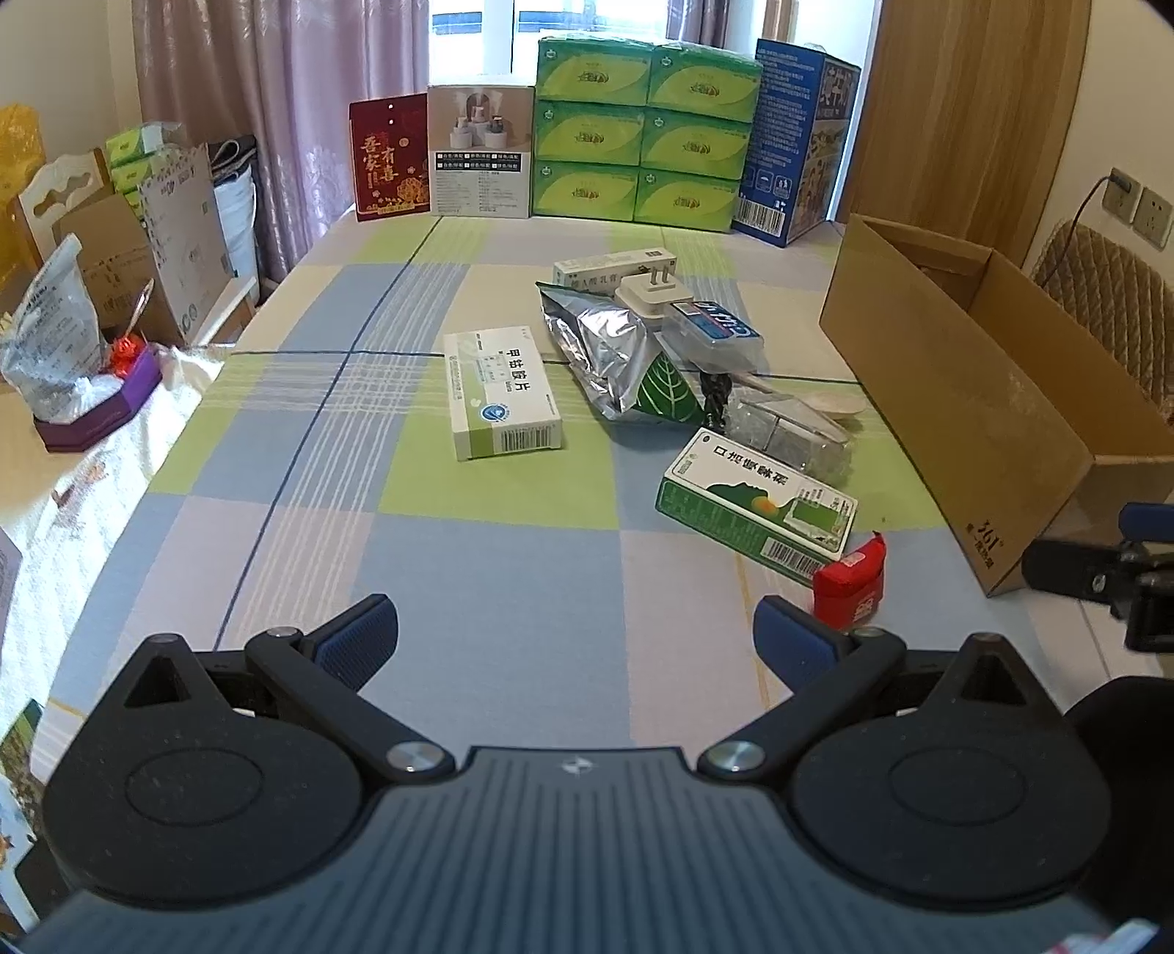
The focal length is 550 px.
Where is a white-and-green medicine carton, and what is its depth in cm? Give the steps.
Pixel: (503, 409)
Opposite edges: (449, 398), (549, 385)
Size in the image = √((549 - 449)² + (398 - 385)²) = 101 px
Actual size ≈ 6.8 cm
Distance = focal length · actual size / size in the image = 550 · 6.8 / 101 = 37.0 cm
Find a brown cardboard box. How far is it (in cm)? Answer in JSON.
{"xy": [1029, 435], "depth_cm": 25.1}
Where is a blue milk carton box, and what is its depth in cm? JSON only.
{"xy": [808, 87], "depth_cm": 49.7}
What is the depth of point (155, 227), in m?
0.771
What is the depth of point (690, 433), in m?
0.387
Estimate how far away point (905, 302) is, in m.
0.366
